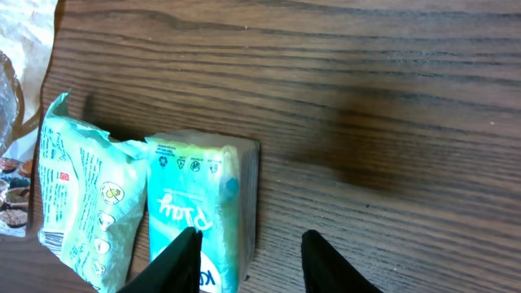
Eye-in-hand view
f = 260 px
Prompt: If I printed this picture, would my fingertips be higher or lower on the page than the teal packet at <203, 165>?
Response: Lower

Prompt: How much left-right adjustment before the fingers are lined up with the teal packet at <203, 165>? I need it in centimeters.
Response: Left: 2.3cm

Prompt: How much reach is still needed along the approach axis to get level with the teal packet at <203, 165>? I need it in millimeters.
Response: 25mm

